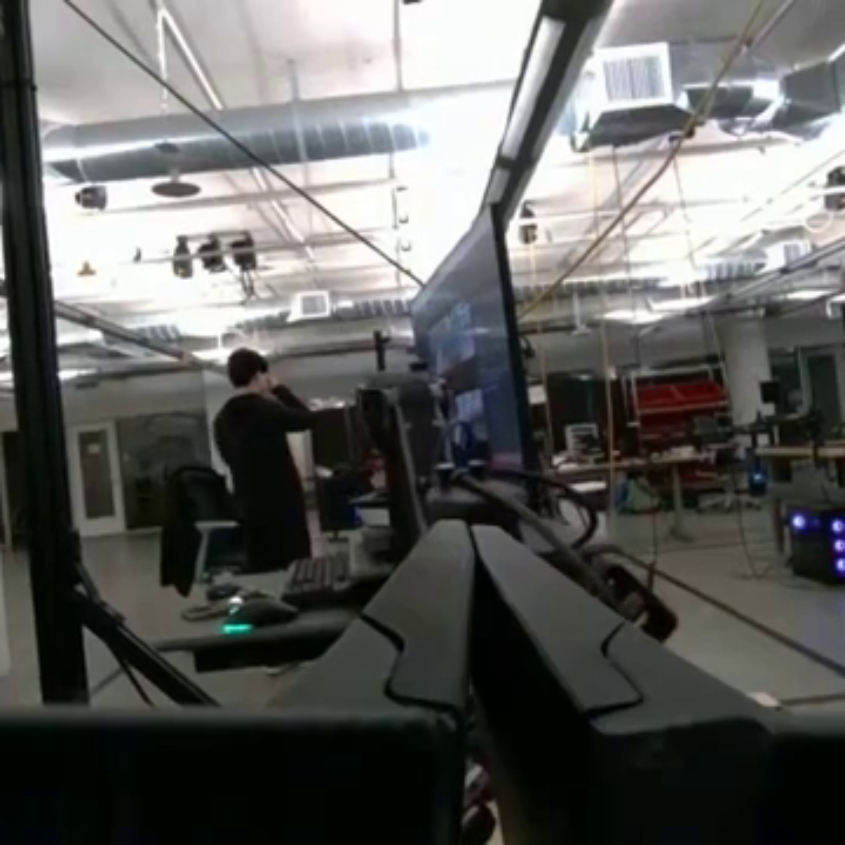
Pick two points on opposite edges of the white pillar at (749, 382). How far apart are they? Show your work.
Real size ~ 71.6 cm
Opposite edges: (739, 320), (755, 420)
Apparent size = sqrt((755 - 739)**2 + (420 - 320)**2) = 101 px
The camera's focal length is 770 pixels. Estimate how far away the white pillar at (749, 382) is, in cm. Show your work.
Depth = focal length * real size / apparent size = 770 * 71.6 / 101 = 545.9 cm
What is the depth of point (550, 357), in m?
5.32
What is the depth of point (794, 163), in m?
4.92
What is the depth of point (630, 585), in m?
0.42
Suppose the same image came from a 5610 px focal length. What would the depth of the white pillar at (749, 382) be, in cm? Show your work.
Depth = focal length * real size / apparent size = 5610 * 71.6 / 101 = 3977.0 cm
